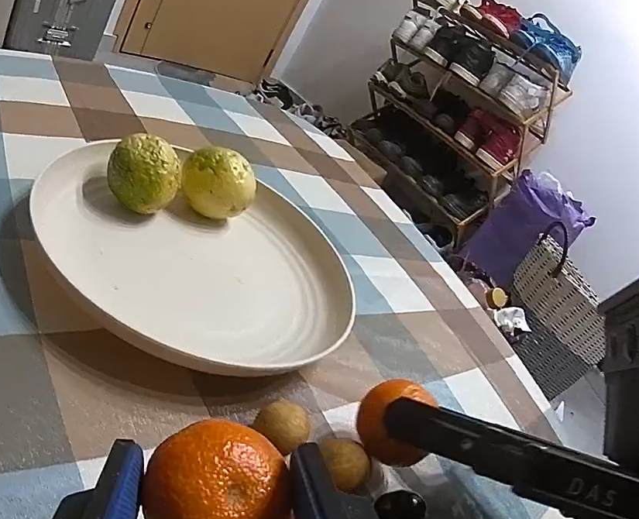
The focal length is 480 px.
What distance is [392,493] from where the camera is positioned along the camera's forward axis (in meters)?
0.20

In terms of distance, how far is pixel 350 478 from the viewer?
186 mm

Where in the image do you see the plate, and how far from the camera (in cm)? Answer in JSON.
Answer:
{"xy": [228, 317], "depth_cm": 24.9}

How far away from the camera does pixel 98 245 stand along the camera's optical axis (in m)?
0.23

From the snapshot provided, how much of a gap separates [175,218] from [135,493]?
21.4 centimetres

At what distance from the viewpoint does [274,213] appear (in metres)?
0.34

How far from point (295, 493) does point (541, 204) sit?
4.778 feet

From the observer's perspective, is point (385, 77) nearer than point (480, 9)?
No

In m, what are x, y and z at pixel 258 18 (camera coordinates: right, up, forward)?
(-0.263, 1.307, 2.335)

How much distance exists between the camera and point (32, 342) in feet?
0.56

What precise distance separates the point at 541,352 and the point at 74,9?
1.75 metres

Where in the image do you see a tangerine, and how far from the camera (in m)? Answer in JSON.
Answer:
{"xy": [217, 496], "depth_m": 0.101}

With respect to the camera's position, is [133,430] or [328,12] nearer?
[133,430]

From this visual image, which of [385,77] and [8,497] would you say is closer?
[8,497]

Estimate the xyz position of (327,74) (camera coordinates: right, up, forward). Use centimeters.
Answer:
(7.6, 97.6, 240.2)

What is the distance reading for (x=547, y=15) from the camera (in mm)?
1584

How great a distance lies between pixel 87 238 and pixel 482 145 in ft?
5.05

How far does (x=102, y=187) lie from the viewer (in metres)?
0.27

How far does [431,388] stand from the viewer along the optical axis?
1.029 feet
